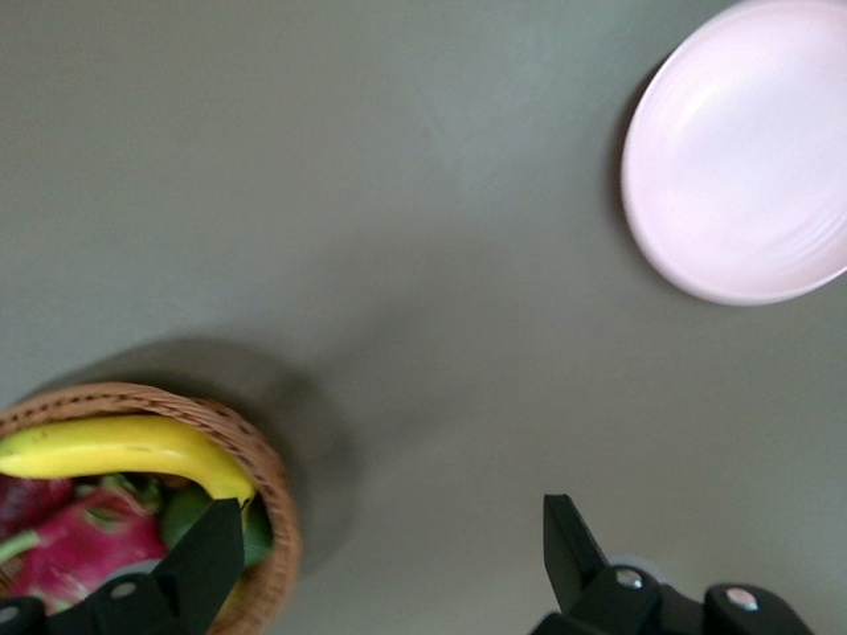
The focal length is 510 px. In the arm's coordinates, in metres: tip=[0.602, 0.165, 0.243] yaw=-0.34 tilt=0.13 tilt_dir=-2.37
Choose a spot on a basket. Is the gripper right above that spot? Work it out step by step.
Basket: at (257, 601)
Where the gripper would land: (428, 321)
Offset right in the image ~ -0.133 m
Offset up in the image ~ -0.214 m
Image right, in the arm's axes = (cos(yaw), sin(yaw)) = (cos(-0.34), sin(-0.34)) = (0.943, -0.333)
Image up, in the arm's axes = (-sin(yaw), cos(yaw)) = (0.333, 0.943)
Move = offset right * image right + offset up * image up = -0.133 * (0.943, -0.333) + (-0.214) * (0.333, 0.943) = (-0.197, -0.158) m
New position = tip + move = (0.602, 0.165) + (-0.197, -0.158) = (0.405, 0.007) m
Distance to move = sqrt((-0.197)**2 + (-0.158)**2) = 0.253 m
Lined up (within 0.02 m)? 0.253 >= 0.02, so no
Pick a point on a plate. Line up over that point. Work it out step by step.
Plate: at (733, 168)
Where the gripper would land: (428, 321)
Offset right in the image ~ 0.219 m
Offset up in the image ~ 0.115 m
Image right, in the arm's axes = (cos(yaw), sin(yaw)) = (cos(-0.34), sin(-0.34)) = (0.943, -0.333)
Image up, in the arm's axes = (-sin(yaw), cos(yaw)) = (0.333, 0.943)
Move = offset right * image right + offset up * image up = 0.219 * (0.943, -0.333) + 0.115 * (0.333, 0.943) = (0.245, 0.036) m
New position = tip + move = (0.602, 0.165) + (0.245, 0.036) = (0.847, 0.201) m
Distance to move = sqrt(0.245**2 + 0.036**2) = 0.248 m
Lined up before the move (within 0.02 m)? 0.248 >= 0.02, so no
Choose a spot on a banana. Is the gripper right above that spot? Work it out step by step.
Banana: at (127, 442)
Where the gripper would land: (428, 321)
Offset right in the image ~ -0.218 m
Offset up in the image ~ -0.077 m
Image right, in the arm's axes = (cos(yaw), sin(yaw)) = (cos(-0.34), sin(-0.34)) = (0.943, -0.333)
Image up, in the arm's axes = (-sin(yaw), cos(yaw)) = (0.333, 0.943)
Move = offset right * image right + offset up * image up = -0.218 * (0.943, -0.333) + (-0.077) * (0.333, 0.943) = (-0.231, 0.000) m
New position = tip + move = (0.602, 0.165) + (-0.231, 0.000) = (0.371, 0.165) m
Distance to move = sqrt((-0.231)**2 + 0.000**2) = 0.231 m
Lined up (within 0.02 m)? 0.231 >= 0.02, so no
